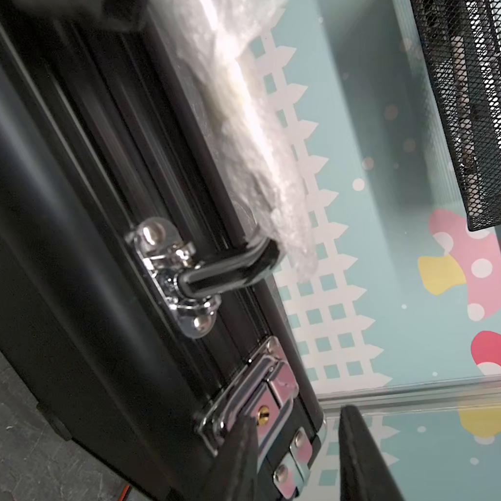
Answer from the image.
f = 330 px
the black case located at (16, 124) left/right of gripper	left
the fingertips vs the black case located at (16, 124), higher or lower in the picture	lower
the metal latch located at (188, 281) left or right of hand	left
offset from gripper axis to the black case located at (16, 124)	left by 0.067m, then up by 0.079m
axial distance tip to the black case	0.020m
